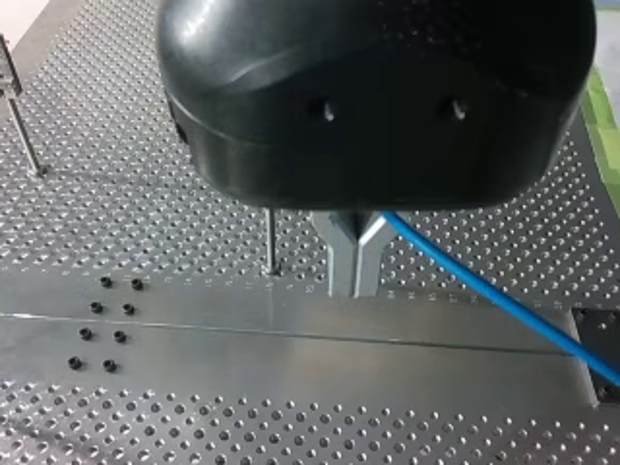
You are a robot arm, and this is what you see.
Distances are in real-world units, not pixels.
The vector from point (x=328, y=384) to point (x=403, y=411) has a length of sixty-eight millimetres.
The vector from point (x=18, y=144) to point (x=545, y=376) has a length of six hundred thirty-seven millimetres.
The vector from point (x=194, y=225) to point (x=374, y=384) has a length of two hundred fifty-nine millimetres.
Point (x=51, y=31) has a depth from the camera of nine hundred millimetres.
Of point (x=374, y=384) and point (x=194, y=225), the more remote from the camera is point (x=194, y=225).
